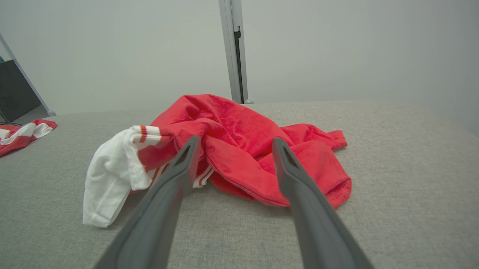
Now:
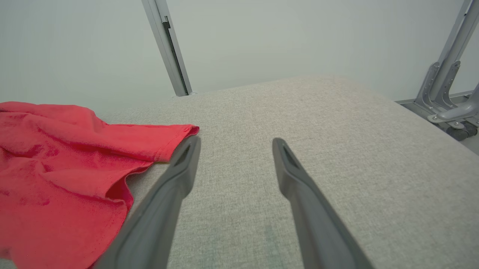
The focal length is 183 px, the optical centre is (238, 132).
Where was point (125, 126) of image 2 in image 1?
hidden
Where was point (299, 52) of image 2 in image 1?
[366, 73]
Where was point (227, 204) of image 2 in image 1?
hidden
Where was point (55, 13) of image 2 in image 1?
[143, 15]
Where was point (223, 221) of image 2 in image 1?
hidden
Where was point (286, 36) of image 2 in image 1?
[355, 55]
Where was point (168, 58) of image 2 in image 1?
[233, 65]
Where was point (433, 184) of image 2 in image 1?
out of view
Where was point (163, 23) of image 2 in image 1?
[234, 32]
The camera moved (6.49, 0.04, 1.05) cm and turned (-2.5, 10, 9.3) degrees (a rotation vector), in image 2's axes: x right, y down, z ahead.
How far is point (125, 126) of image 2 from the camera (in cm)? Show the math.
Same point in image 1: hidden, so can't triangulate
Depth ≈ 29.4 cm
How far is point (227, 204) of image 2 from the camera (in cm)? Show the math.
Same point in image 1: hidden, so can't triangulate
Depth ≈ 17.3 cm
